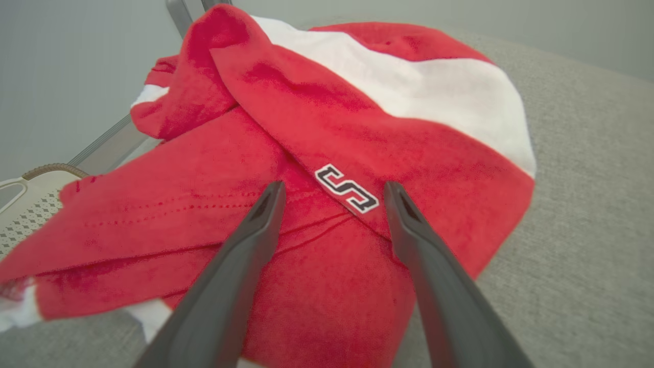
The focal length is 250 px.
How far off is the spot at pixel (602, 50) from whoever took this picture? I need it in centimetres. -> 36.9 centimetres.
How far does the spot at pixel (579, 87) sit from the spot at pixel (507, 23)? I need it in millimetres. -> 363 millimetres.
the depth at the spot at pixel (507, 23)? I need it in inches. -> 15.7 inches.
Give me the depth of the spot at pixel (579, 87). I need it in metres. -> 0.138 metres.
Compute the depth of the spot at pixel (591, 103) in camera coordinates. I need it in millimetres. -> 131 millimetres.
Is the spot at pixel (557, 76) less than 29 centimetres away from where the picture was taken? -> Yes.
